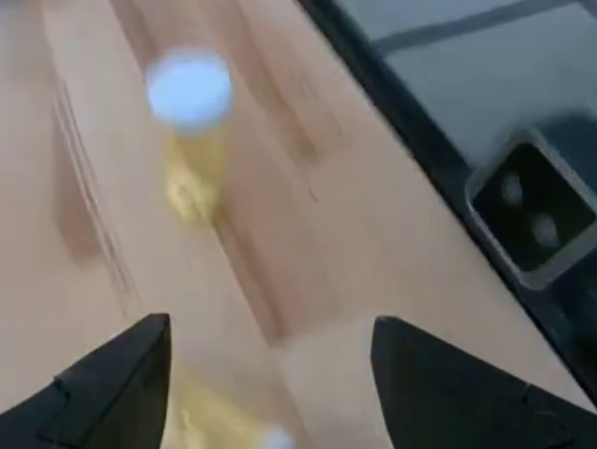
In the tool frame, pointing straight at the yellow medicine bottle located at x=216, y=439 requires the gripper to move down.
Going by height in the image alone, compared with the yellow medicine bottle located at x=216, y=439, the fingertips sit higher.
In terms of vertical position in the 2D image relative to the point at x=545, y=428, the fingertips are further up.
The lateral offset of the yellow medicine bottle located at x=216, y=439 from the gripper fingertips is 15 mm to the left.
